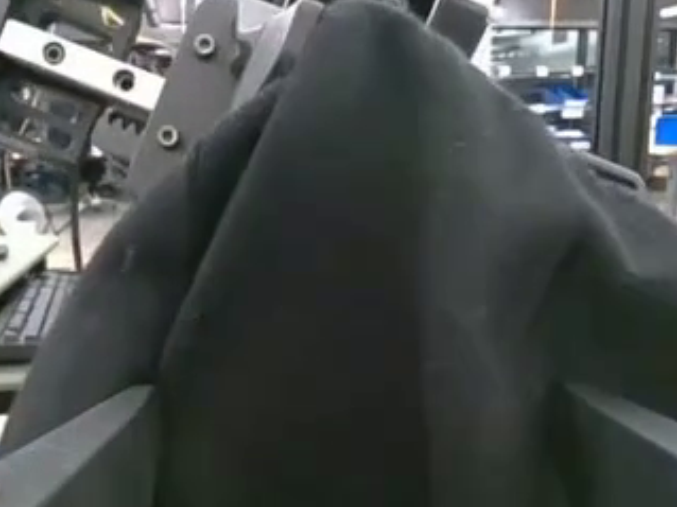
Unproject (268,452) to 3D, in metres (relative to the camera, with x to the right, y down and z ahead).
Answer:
(-0.010, 0.029, 0.097)

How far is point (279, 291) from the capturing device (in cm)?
9.7

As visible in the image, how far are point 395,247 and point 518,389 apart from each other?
0.028 meters

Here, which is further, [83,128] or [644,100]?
[644,100]

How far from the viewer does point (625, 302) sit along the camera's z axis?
10.6 cm

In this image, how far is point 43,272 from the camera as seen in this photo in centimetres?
115.1

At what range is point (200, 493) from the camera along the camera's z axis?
98mm

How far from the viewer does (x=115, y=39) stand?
190mm

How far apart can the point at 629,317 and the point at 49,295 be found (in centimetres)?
104.1

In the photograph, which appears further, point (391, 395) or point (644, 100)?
point (644, 100)

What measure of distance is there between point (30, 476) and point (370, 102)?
66 millimetres

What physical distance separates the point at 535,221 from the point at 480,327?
1.8 centimetres

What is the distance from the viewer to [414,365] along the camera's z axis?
0.319ft

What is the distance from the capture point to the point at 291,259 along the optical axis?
3.83 inches

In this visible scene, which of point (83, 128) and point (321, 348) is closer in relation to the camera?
point (321, 348)

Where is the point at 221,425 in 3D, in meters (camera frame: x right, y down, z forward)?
(-0.017, 0.025, 0.098)

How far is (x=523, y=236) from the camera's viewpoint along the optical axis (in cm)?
10.3

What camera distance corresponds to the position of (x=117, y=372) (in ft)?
0.332

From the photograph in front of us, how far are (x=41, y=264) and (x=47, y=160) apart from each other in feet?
3.601

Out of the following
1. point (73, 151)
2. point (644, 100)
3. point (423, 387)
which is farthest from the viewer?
point (644, 100)

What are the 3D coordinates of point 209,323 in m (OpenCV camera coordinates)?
(-0.019, 0.010, 0.097)

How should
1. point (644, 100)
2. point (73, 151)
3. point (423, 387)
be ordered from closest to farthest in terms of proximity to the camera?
point (423, 387), point (73, 151), point (644, 100)

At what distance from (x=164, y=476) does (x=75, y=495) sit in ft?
0.092
